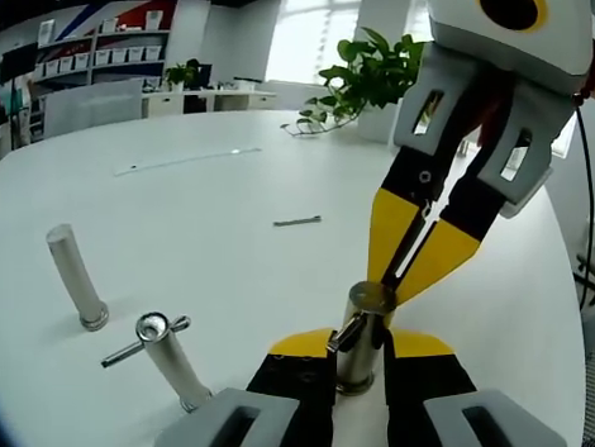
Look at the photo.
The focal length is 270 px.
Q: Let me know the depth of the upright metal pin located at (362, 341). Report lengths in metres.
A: 0.098
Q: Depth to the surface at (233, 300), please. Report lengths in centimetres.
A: 17.4
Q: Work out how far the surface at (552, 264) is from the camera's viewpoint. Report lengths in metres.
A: 0.226
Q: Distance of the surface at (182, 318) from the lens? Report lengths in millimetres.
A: 86
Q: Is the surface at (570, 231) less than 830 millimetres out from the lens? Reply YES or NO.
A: NO
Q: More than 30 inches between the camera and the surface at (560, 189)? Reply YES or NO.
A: YES
